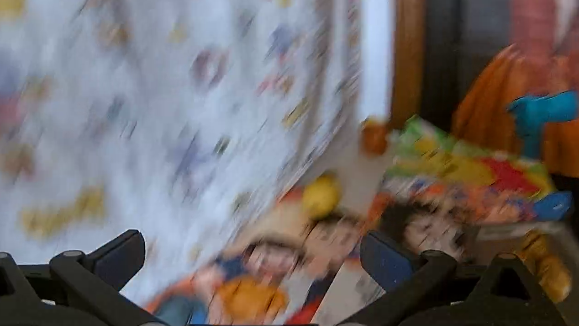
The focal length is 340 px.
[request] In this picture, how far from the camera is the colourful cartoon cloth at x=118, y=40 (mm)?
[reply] 223 millimetres
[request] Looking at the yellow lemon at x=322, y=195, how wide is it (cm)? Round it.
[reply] 6 centimetres
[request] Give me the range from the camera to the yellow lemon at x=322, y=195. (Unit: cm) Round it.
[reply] 47 centimetres
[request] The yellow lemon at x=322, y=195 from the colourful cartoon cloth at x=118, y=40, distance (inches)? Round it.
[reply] 14 inches
